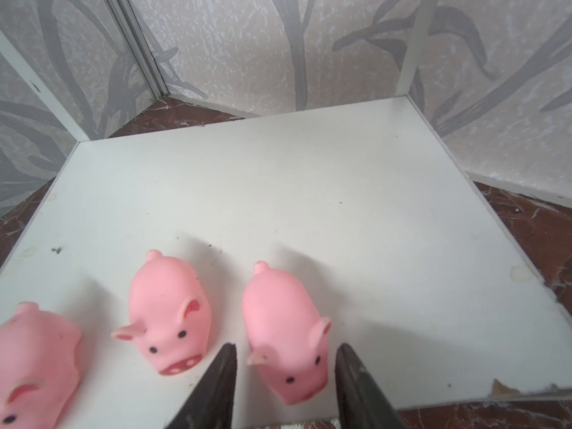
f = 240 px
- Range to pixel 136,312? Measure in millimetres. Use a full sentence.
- From the viewpoint of this photo, pixel 136,312 is 97 millimetres away.
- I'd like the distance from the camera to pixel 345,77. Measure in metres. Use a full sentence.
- The z-distance from the camera to pixel 345,77 is 0.390 metres.
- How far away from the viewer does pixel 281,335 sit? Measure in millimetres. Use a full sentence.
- Pixel 281,335 has a depth from the camera of 86 millimetres.
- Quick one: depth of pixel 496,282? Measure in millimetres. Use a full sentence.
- From the lens, pixel 496,282 is about 116 millimetres away.
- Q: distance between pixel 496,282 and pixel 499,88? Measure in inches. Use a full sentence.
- A straight line from pixel 496,282 to pixel 499,88 would be 12.3 inches long.
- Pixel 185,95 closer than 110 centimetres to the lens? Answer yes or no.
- yes
